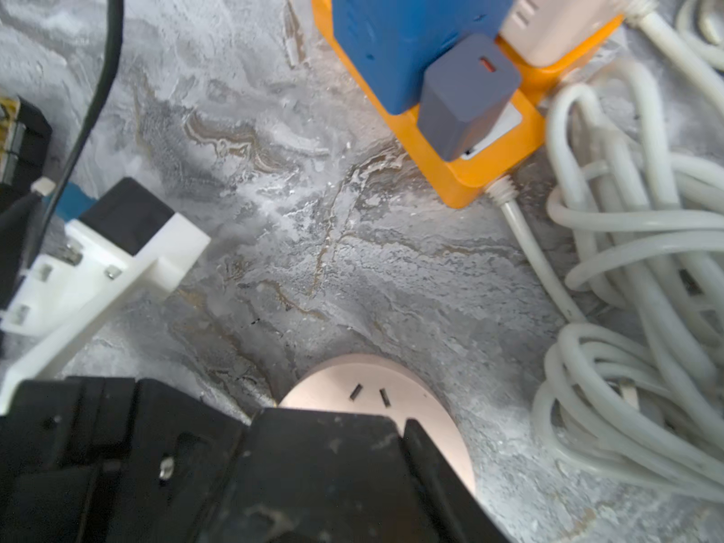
Query: Which sits in front relative to the camera, the surface at (178, 119) or the surface at (603, 504)?
Result: the surface at (603, 504)
Query: Please report the distance between the lens and the surface at (671, 17). Give it in cm. No need to be exact. Say it as you would aloud.
Result: twenty centimetres
Query: What's the 3D distance the surface at (659, 267) to the surface at (454, 303), in cm? No need to be exact. Say it as you would aloud.
Result: eight centimetres
